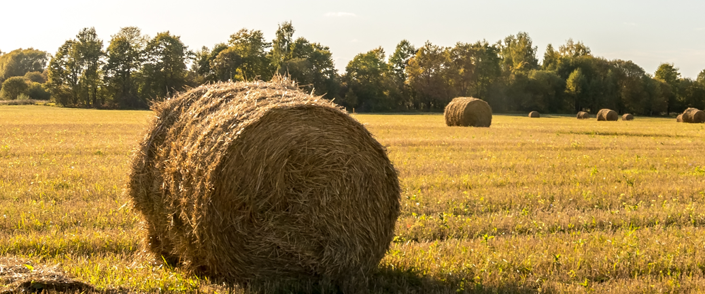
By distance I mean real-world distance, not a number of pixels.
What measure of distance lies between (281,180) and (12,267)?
2.32 metres

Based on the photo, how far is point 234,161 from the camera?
190 inches

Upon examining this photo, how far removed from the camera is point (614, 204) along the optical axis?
8.50m

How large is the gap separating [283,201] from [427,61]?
240 ft

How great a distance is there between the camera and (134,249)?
19.6 feet

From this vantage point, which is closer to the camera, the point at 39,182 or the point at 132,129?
the point at 39,182

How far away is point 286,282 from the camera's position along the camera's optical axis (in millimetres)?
5072

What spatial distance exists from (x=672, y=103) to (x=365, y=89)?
41708mm

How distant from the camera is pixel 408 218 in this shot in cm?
732

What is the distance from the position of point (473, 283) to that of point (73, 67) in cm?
8495

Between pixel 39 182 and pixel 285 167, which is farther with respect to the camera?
pixel 39 182

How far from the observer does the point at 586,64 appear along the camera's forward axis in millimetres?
78697

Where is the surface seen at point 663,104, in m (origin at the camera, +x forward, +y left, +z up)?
(73.68, -41.02, 5.61)

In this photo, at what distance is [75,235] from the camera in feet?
19.9

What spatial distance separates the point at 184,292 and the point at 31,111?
5643 cm

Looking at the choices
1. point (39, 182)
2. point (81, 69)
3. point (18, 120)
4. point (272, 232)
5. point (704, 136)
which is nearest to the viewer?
point (272, 232)

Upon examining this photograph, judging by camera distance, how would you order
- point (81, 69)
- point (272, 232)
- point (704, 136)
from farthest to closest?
point (81, 69), point (704, 136), point (272, 232)

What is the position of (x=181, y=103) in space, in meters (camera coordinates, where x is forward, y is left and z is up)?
(5.83, 1.79, 0.45)

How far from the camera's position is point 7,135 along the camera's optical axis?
2048 cm

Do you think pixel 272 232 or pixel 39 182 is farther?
pixel 39 182

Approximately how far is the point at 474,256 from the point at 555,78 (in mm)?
75983

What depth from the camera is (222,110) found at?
208 inches

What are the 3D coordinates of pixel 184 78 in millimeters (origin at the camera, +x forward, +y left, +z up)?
(74786, 22495, 9152)
